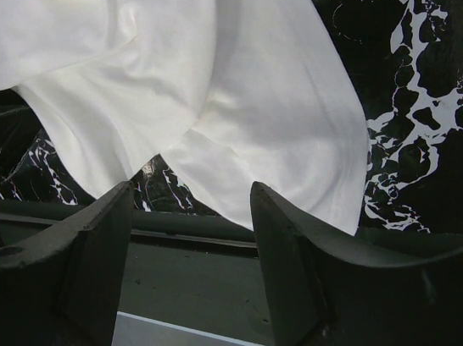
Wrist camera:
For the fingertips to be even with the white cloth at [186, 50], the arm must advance 4.3 in.
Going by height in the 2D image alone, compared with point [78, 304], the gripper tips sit higher.
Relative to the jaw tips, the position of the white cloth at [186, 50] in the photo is higher.
